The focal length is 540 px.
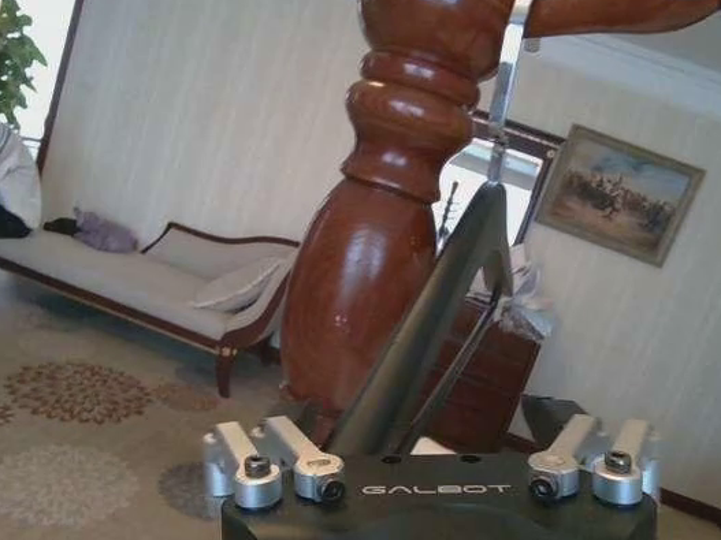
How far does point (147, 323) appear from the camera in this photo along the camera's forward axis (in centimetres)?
279.7

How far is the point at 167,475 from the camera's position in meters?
2.014

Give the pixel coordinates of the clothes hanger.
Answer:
[430,327]

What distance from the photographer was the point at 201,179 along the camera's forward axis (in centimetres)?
342.3

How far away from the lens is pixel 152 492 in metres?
1.895

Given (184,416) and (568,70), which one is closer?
(184,416)

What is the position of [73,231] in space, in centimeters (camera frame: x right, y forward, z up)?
(-169.6, 327.9, 22.6)

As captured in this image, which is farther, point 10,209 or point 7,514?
point 10,209

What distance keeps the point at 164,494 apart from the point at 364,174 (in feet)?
6.407

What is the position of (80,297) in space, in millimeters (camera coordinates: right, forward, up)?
(-1444, 2850, -143)

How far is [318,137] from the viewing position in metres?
3.298

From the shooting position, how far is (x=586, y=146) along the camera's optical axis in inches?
120.98

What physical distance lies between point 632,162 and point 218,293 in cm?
243.9

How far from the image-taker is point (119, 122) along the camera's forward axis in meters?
3.463

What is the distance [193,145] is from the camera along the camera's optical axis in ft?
11.189

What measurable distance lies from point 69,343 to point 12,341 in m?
0.243

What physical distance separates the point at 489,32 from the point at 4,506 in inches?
76.87

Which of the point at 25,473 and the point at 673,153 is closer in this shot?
the point at 25,473
